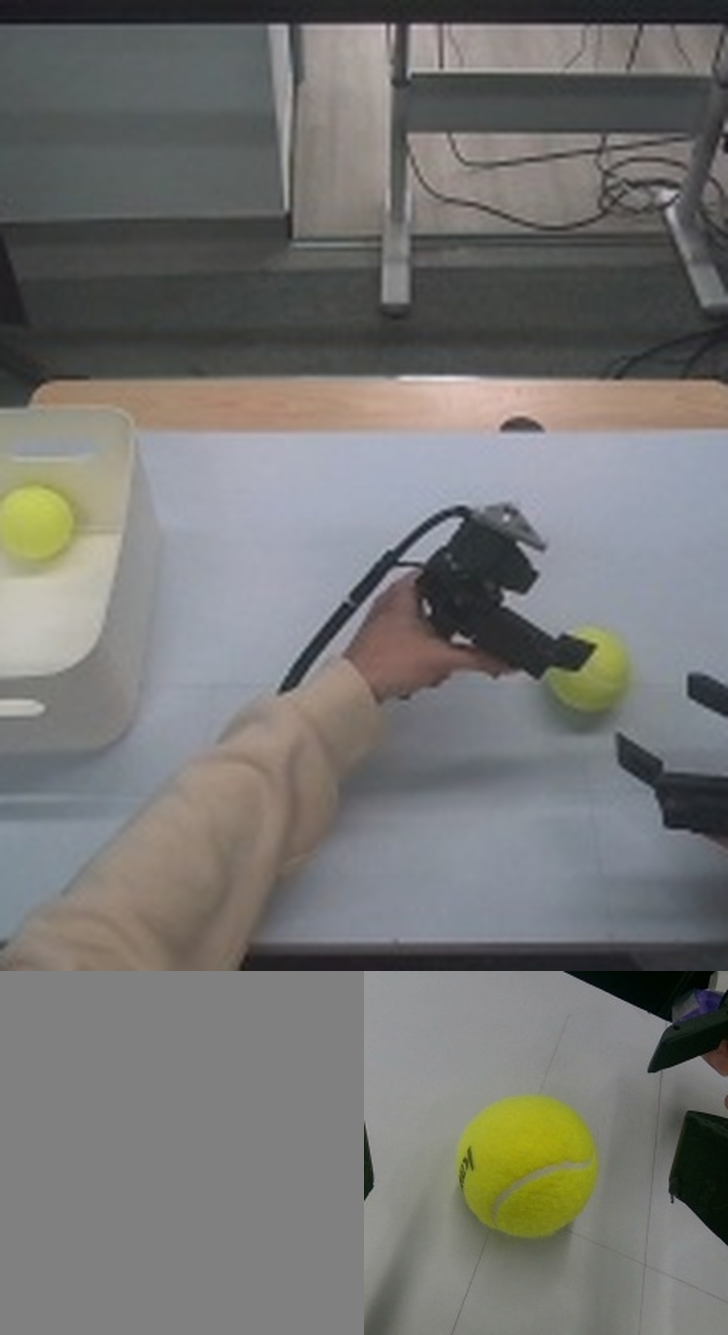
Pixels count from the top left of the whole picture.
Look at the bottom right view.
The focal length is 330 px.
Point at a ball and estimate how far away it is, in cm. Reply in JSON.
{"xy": [528, 1167], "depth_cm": 12.9}
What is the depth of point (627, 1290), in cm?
18.0
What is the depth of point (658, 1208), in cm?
21.4
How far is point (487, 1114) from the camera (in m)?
0.146
